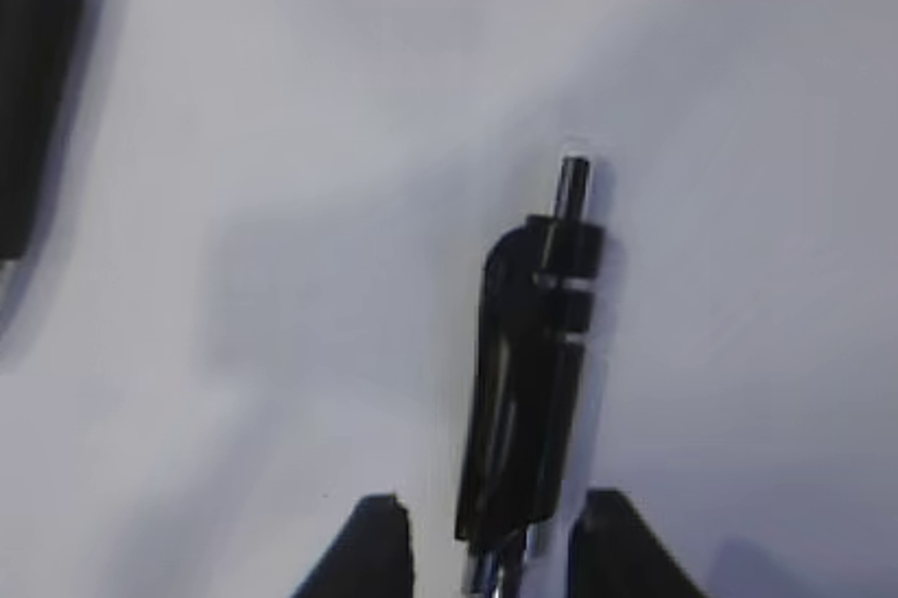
[request] Measure the sideways offset of the black pen at (523,385) from the jaws. [cm] Count left as positive.
[reply] -0.6
[request] How far must I push the gripper forward so the fingertips line up with the black pen at (523,385)? [cm]
[reply] 3.2
